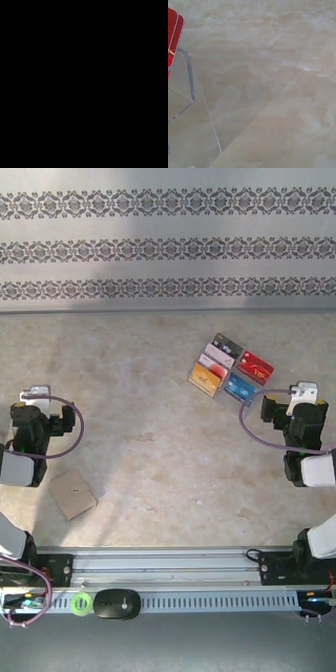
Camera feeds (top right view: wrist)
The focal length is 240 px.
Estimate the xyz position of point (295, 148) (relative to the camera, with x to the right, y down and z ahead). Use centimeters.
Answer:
(3.5, 5.1, 18.8)

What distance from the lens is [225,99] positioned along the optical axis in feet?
0.75

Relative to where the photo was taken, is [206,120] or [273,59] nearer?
[206,120]

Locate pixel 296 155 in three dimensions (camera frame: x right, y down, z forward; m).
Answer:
(0.035, 0.055, 0.184)

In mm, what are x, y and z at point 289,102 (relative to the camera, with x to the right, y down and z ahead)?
(35, 17, 221)

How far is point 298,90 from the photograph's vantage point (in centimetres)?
23.0

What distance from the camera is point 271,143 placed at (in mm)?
193

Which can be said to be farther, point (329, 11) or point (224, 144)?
point (329, 11)

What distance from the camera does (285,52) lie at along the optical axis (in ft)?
0.89

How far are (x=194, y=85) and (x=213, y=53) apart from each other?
0.05 metres

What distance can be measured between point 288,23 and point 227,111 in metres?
0.15

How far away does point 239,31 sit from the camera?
304mm

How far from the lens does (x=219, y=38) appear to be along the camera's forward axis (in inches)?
11.62

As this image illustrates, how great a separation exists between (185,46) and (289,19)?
0.14 m

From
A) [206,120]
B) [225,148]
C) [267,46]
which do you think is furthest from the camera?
[267,46]

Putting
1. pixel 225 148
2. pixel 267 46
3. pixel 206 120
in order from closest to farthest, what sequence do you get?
pixel 225 148 < pixel 206 120 < pixel 267 46

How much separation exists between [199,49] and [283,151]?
156 mm

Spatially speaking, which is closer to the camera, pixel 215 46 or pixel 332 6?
pixel 215 46

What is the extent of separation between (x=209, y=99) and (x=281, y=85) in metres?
0.07

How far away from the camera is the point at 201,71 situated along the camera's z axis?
0.842ft

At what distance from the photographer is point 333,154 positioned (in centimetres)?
18.1

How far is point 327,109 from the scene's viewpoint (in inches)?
8.35

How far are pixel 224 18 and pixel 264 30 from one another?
61 mm
